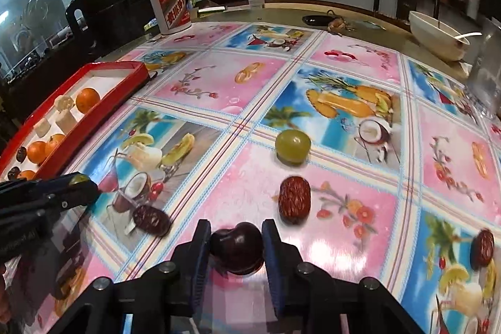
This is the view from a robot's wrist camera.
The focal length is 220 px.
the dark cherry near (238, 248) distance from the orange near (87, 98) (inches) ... 10.3
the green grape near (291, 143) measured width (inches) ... 1.0
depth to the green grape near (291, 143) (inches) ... 5.8
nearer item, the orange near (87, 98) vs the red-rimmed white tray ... orange
